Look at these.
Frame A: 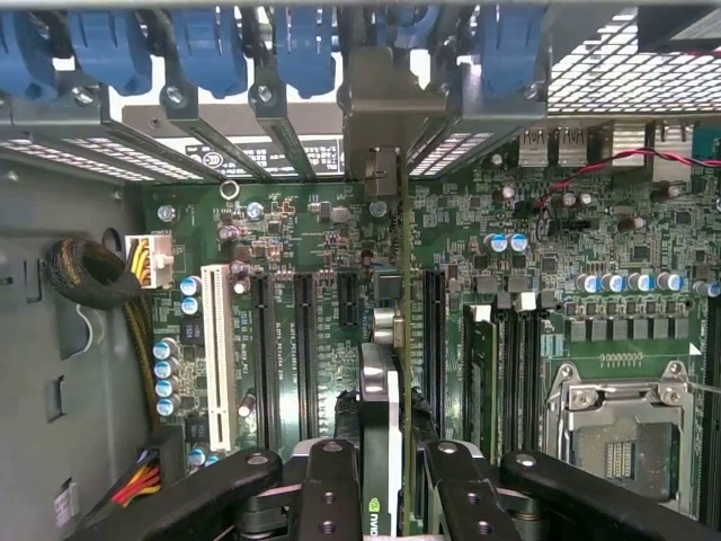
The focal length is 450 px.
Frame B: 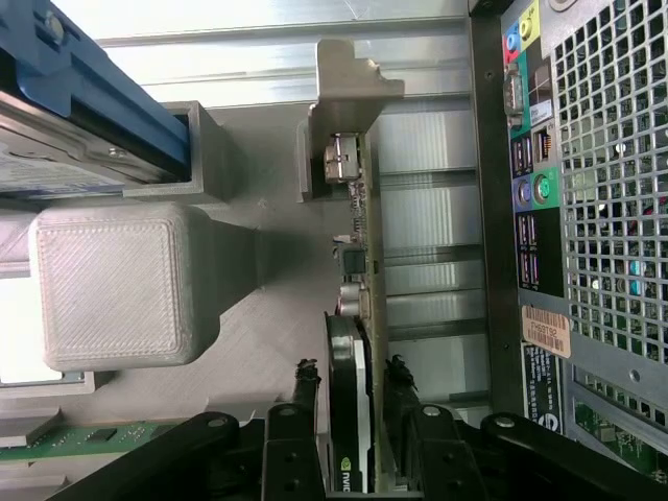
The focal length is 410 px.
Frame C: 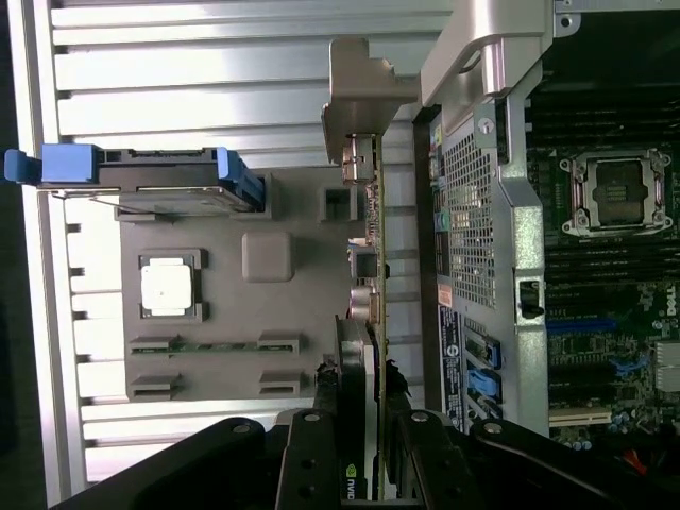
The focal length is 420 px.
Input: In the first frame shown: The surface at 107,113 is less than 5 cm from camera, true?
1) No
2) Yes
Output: 1) No
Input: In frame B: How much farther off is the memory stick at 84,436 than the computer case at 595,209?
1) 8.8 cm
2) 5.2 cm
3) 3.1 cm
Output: 2) 5.2 cm
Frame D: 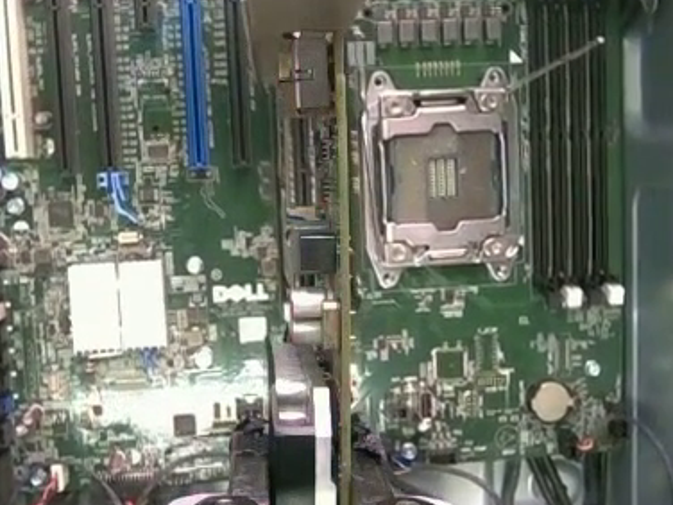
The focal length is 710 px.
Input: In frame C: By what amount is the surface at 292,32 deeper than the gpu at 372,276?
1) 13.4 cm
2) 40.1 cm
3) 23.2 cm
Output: 3) 23.2 cm
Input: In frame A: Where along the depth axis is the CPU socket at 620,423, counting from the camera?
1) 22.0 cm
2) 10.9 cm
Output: 1) 22.0 cm
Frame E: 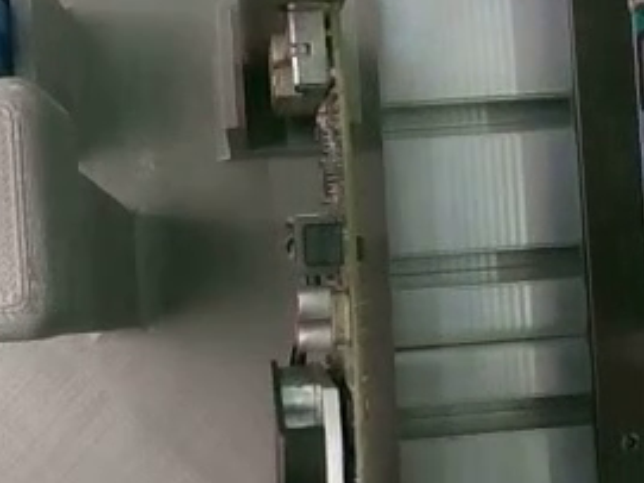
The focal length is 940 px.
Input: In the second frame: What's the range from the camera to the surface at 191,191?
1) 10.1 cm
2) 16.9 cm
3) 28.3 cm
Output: 2) 16.9 cm
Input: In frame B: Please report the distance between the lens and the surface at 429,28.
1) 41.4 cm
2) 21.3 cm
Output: 2) 21.3 cm
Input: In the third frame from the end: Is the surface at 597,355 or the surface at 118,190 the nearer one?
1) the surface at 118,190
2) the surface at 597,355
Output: 1) the surface at 118,190
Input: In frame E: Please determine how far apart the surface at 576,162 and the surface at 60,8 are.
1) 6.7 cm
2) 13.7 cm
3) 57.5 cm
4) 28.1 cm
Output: 2) 13.7 cm
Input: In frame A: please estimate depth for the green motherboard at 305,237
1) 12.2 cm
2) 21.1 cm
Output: 2) 21.1 cm
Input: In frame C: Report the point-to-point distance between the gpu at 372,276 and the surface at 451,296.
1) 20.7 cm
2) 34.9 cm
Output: 1) 20.7 cm
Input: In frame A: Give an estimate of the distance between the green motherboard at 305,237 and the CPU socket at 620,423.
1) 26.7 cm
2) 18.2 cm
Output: 2) 18.2 cm
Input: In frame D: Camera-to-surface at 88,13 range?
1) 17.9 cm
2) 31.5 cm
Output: 2) 31.5 cm
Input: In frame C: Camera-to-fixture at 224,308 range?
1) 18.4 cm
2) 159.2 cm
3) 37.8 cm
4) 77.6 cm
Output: 3) 37.8 cm
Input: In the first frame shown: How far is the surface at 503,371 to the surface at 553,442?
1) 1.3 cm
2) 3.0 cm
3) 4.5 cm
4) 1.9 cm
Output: 3) 4.5 cm
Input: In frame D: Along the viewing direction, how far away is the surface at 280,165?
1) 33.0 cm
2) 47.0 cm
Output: 1) 33.0 cm
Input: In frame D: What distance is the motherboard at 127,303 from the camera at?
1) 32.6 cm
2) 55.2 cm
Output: 1) 32.6 cm
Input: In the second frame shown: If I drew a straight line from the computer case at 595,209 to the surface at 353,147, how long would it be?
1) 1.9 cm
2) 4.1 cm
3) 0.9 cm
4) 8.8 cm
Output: 4) 8.8 cm
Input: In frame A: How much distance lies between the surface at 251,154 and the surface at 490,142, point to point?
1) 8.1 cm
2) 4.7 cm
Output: 1) 8.1 cm
